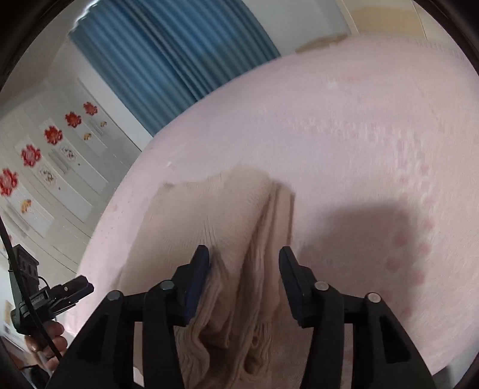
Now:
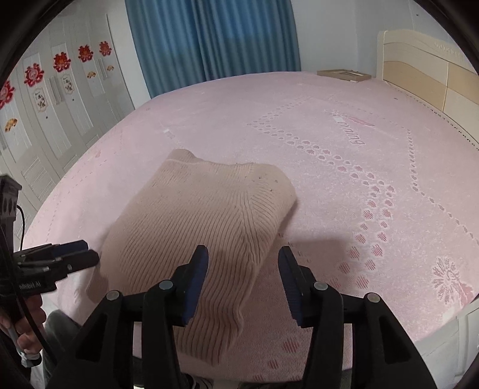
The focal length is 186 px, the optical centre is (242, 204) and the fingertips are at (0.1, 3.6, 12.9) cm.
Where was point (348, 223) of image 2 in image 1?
[384, 199]
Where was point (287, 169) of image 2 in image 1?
[295, 157]
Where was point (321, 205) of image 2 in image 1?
[346, 188]
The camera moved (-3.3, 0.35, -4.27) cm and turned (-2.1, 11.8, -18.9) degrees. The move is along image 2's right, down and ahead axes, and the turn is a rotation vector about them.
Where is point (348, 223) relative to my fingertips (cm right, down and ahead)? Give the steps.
Same point in image 1: (384, 199)
Lens distortion: too large to triangulate
Depth by eye: about 19.2 cm
Right of the camera: about 12.4 cm
Down from the camera: about 2.3 cm
Offset = (right, down, depth) - fingertips = (12.4, 2.3, 19.2) - (0.1, 3.6, 12.9) = (12.3, -1.3, 6.3) cm
Would the fingertips close on that exact spot? no
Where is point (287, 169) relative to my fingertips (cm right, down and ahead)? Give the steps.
Same point in image 1: (295, 157)
Lens distortion: small
Corrected for the turn = (295, 157) rotated by (2.1, -11.8, 18.9) degrees = (269, 165)
Parallax in x = 269 - 287 = -18 px
Pixels from centre = 269 - 242 = 27 px
Depth = (focal length * move right - pixels from centre * move ahead) / parallax = (186 * (-3.3) - 27 * (-4.27)) / (-18) = (-613.8 - (-115.29)) / (-18) = -498.51 / (-18) = 27.7 cm
Right of the camera: about 6.9 cm
Down from the camera: about -5.4 cm
Offset = (right, down, depth) - fingertips = (6.9, -5.4, 27.7) - (0.1, 3.6, 12.9) = (6.8, -9.0, 14.8) cm
Would the fingertips close on that exact spot? no
